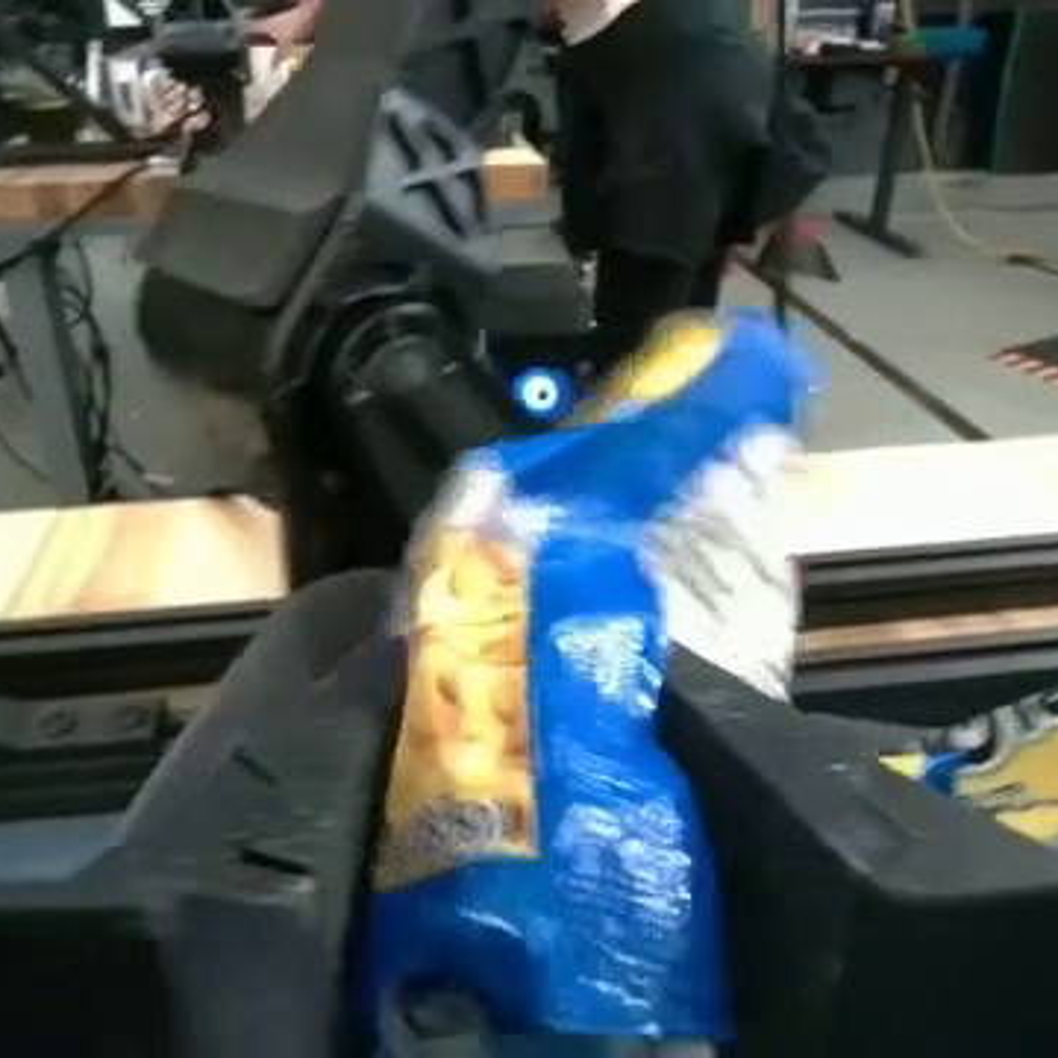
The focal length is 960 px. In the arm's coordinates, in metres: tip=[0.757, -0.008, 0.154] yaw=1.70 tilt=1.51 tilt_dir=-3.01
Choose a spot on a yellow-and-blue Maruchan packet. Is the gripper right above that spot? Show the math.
Yellow-and-blue Maruchan packet: at (589, 633)
Where the gripper would land: (539, 689)
Error right in the image ≈ 0.003 m
Error up in the image ≈ -0.014 m (measured in the arm's xy plane; from this camera angle, the point appears above the landing spot)
Image right, in the arm's axes = (cos(yaw), sin(yaw)) = (cos(1.70), sin(1.70)) = (-0.129, 0.992)
Image up, in the arm's axes = (-sin(yaw), cos(yaw)) = (-0.992, -0.129)
Move = error right * image right + error up * image up = 0.003 * (-0.129, 0.992) + (-0.014) * (-0.992, -0.129) = (0.014, 0.005) m
Target = tip + move = (0.757, -0.008) + (0.014, 0.005) = (0.771, -0.003) m
Distance to move = sqrt(0.014^2 + 0.005^2) = 0.015 m
Lined up (within 0.02 m)? 0.015 < 0.02, so yes
